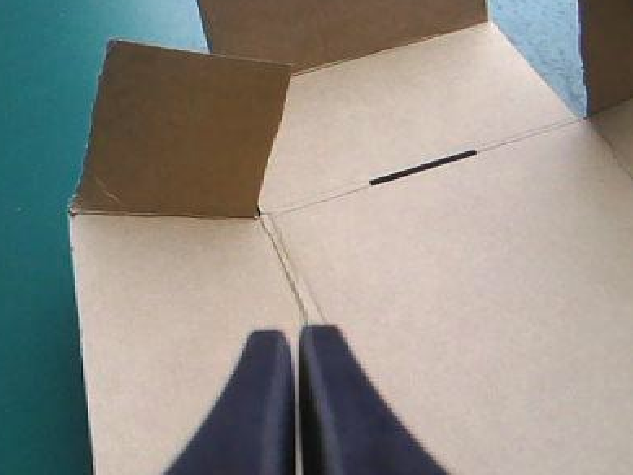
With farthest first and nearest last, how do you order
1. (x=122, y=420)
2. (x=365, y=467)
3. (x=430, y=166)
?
1. (x=430, y=166)
2. (x=122, y=420)
3. (x=365, y=467)

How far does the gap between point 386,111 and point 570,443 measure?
0.211 meters

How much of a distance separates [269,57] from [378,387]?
22.2cm

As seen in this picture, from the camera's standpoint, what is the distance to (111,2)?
58.8 cm

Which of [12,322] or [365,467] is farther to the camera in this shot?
[12,322]

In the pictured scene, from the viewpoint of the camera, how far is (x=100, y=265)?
1.179 feet

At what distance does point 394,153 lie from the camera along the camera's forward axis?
42.7cm

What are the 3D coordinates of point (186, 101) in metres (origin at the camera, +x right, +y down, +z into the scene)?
(-0.059, -0.061, 0.356)

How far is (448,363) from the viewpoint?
337mm

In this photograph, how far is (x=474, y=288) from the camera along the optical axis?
36.2 centimetres

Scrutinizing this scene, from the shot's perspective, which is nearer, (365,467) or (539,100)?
(365,467)

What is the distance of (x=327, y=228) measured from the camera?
395mm

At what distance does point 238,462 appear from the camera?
0.082 meters

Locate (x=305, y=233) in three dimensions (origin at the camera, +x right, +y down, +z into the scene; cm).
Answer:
(-0.6, -0.2, 39.5)

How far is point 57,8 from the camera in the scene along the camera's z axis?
23.23 inches

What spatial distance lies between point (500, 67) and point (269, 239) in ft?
0.595

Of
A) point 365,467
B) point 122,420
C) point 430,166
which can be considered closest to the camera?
point 365,467

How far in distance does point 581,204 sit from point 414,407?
0.137 m

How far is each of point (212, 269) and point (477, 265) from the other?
0.121m

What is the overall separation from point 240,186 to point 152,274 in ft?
0.210

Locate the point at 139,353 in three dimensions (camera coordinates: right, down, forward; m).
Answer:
(-0.073, 0.047, 0.331)

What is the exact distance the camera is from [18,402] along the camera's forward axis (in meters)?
0.359

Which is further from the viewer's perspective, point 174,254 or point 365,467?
point 174,254
